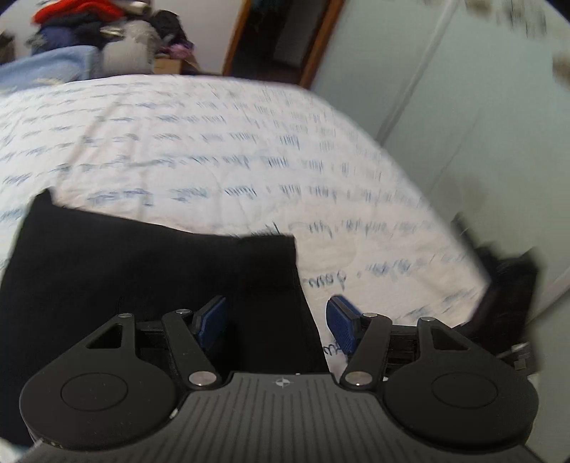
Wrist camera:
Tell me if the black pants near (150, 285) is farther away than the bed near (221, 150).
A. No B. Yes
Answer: A. No
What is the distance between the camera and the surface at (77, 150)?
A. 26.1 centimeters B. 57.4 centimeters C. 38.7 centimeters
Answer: A. 26.1 centimeters
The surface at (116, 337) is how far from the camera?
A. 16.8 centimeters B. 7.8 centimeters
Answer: B. 7.8 centimeters
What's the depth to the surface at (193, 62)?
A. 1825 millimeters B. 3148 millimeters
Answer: A. 1825 millimeters
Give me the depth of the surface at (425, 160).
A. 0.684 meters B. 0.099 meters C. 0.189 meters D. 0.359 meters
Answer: A. 0.684 meters
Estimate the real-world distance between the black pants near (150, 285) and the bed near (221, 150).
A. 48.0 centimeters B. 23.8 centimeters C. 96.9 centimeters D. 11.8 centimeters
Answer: B. 23.8 centimeters
